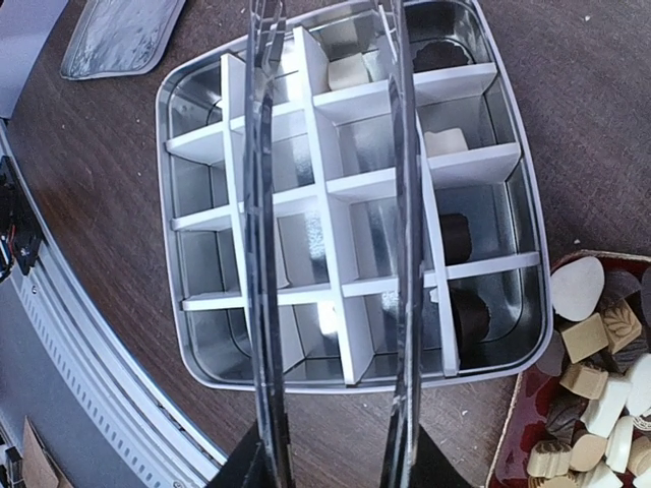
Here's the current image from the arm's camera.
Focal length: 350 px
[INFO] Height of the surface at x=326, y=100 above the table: 5 centimeters.
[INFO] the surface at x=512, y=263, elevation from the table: 5 centimeters.
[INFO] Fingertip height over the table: 11 centimeters.
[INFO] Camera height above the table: 19 centimeters.
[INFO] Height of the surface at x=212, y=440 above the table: 0 centimeters.
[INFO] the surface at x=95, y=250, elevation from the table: 0 centimeters.
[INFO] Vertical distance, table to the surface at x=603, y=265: 2 centimeters.
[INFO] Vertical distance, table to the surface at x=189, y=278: 4 centimeters.
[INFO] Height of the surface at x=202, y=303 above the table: 5 centimeters.
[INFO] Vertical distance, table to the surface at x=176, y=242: 5 centimeters.
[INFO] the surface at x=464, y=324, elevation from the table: 4 centimeters.
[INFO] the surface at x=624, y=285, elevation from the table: 2 centimeters.
